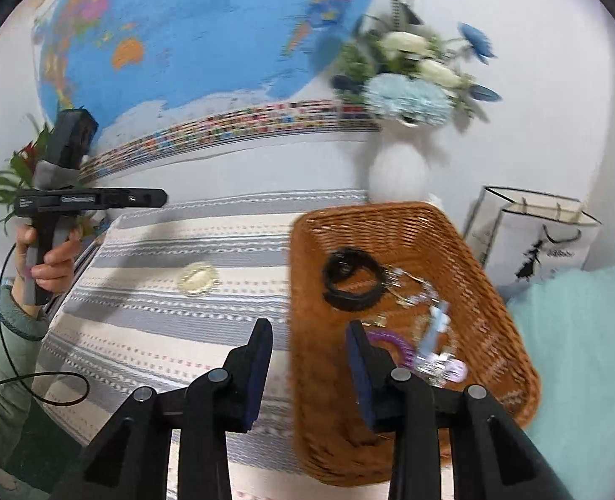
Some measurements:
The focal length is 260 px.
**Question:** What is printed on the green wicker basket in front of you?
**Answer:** The basket is brown, with no visible print.

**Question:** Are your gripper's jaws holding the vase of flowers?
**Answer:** No, the vase is standing at the back of the table, away from your jaws.

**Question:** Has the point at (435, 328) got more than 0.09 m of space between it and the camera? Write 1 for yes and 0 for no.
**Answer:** 1

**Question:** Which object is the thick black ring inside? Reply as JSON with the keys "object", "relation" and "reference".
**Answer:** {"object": "black ring", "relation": "in", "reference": "brown wicker basket"}

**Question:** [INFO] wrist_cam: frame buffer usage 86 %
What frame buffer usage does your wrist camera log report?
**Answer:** 86 %

